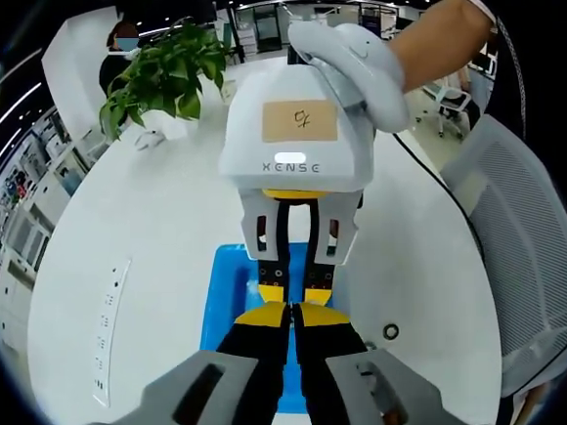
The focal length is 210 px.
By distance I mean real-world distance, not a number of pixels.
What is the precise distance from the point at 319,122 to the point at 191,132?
23.60 inches

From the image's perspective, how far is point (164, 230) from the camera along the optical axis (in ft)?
1.035

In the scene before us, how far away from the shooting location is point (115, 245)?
30.8 cm

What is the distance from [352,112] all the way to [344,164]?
0.091 ft

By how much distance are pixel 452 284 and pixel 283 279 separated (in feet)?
0.740

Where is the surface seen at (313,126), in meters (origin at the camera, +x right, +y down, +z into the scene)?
(0.010, -0.028, 0.063)

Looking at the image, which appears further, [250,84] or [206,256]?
[206,256]

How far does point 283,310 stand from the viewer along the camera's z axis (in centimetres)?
10.8

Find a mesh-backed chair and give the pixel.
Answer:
(530, 249)

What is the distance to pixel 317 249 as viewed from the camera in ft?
0.473

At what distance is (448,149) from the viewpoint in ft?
4.750

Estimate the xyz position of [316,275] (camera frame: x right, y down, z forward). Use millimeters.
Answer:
(24, 47, 148)

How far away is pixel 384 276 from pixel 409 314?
0.059m

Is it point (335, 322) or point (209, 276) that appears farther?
point (209, 276)

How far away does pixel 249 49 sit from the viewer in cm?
427.8

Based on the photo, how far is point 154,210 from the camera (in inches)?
13.82

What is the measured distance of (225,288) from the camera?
212 millimetres

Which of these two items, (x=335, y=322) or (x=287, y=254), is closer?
(x=335, y=322)
